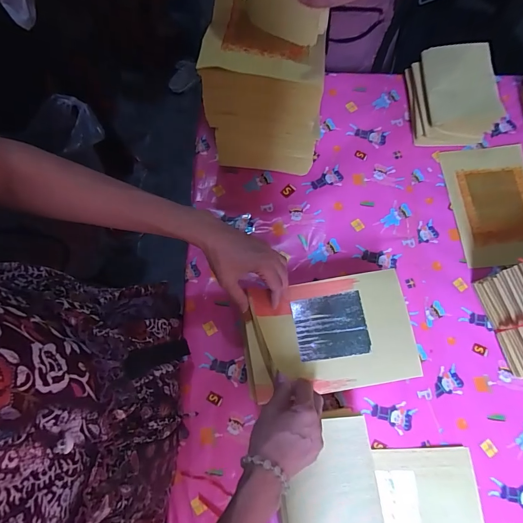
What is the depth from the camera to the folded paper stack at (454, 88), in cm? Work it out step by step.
Edges: (454, 44), (454, 146)
Physical size across the view ≈ 18.6 cm
Apparent size = 146 − 44 = 102 px
Focal length ≈ 360 px
Distance = focal length × physical size ÷ apparent size = 360 × 18.6 ÷ 102 = 65.6 cm
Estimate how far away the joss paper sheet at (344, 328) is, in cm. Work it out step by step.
Edges: (246, 345), (410, 318)
Physical size across the view ≈ 23.1 cm
Apparent size = √((410 − 246)² + (345 − 318)²) = 166 px
Distance = focal length × physical size ÷ apparent size = 360 × 23.1 ÷ 166 = 50.1 cm
